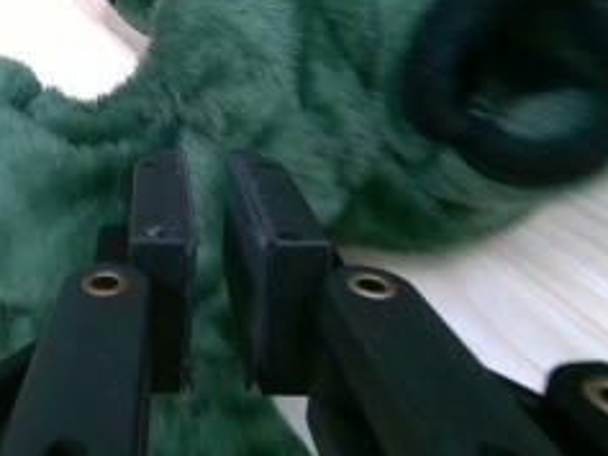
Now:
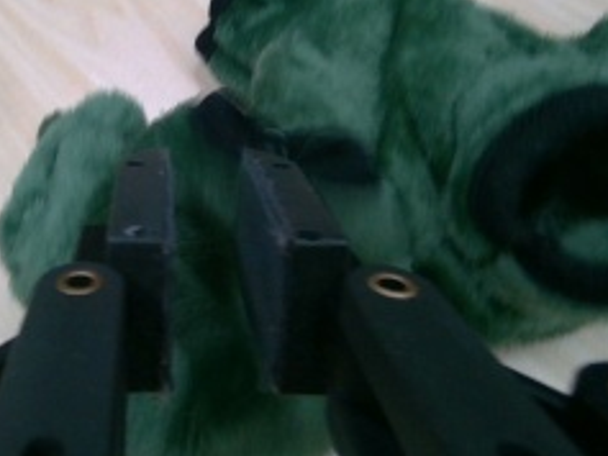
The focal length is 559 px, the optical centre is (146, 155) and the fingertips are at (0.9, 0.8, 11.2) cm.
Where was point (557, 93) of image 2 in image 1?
out of view
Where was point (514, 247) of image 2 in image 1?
[453, 140]
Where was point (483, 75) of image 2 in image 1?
out of view
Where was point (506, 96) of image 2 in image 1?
out of view
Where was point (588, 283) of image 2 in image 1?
[533, 163]
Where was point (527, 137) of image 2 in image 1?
[453, 14]
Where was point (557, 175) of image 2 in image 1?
[488, 52]
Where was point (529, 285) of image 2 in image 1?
[474, 178]
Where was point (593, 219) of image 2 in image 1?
[531, 93]
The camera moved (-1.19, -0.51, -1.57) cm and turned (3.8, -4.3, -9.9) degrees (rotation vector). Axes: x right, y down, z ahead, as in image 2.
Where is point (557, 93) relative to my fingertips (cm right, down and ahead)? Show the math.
Match in image 1: out of view, so can't triangulate
Depth by eye ≈ 12.4 cm
Right of the camera = (x − centre x) × depth / focal length = (557 − 146) × 12.4 / 559 = 9.1 cm
Down from the camera = (y − centre y) × depth / focal length = (93 − 155) × 12.4 / 559 = -1.4 cm
Offset = (right, down, depth) − fingertips = (9.1, -1.4, 12.4) − (0.9, 0.8, 11.2) = (8.2, -2.2, 1.2) cm
If I closed now, would that point be between the fingertips? no
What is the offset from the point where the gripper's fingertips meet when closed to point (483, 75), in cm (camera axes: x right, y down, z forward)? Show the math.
Match in image 1: out of view, so can't triangulate
Depth by eye ≈ 15.0 cm
Right of the camera = (x − centre x) × depth / focal length = (483 − 146) × 15.0 / 559 = 9.0 cm
Down from the camera = (y − centre y) × depth / focal length = (75 − 155) × 15.0 / 559 = -2.1 cm
Offset = (right, down, depth) − fingertips = (9.0, -2.1, 15.0) − (0.9, 0.8, 11.2) = (8.1, -2.9, 3.8) cm
If I closed now, would that point be between the fingertips? no
